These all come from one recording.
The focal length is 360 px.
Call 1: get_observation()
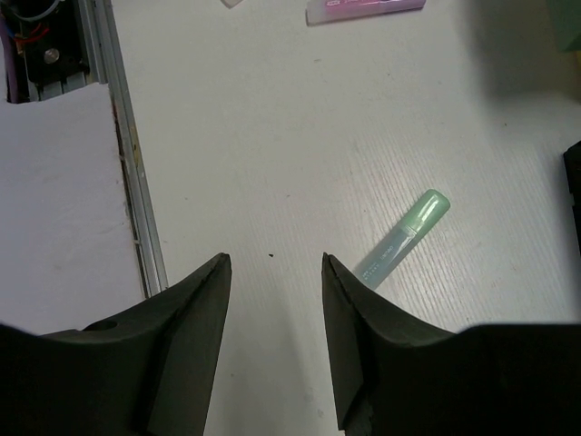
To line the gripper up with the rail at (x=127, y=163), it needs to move 6.5in to the left.
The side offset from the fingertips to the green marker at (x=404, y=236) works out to 4.0in to the right.
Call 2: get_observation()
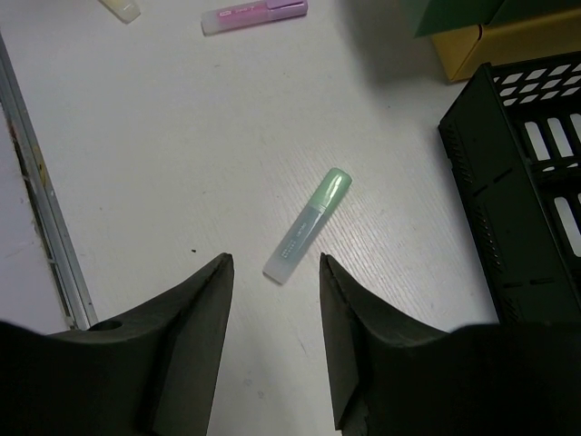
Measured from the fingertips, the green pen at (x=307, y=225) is 6.9in away.
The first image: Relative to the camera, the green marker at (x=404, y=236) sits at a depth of 11.8in.
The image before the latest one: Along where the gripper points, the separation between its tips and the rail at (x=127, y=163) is 7.9in.
